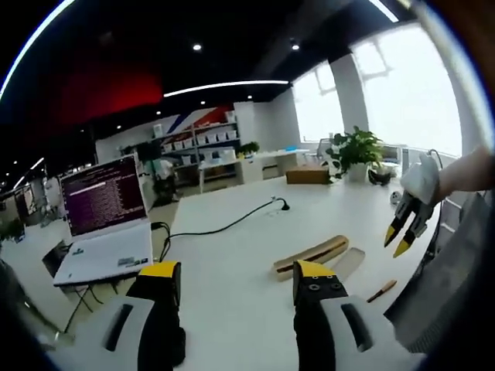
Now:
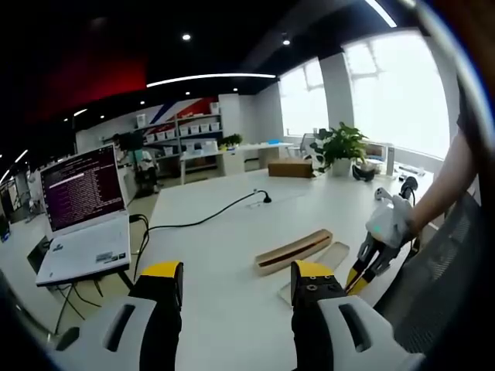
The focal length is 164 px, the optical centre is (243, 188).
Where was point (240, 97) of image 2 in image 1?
[255, 105]
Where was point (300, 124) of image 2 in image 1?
[316, 129]
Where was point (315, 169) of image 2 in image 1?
[332, 175]
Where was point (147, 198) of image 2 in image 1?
[167, 206]
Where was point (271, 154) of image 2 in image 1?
[288, 161]
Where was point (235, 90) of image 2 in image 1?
[249, 97]
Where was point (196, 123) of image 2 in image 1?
[213, 132]
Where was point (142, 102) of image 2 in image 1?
[158, 112]
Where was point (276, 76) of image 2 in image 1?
[289, 82]
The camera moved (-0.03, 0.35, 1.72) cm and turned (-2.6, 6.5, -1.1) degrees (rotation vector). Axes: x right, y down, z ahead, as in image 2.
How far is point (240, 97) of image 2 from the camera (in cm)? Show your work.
In image 1: (255, 105)
Lens distortion: too large to triangulate
Depth ≈ 567.5 cm
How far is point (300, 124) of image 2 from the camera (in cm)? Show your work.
In image 1: (316, 129)
Lens distortion: too large to triangulate
Depth ≈ 387.3 cm
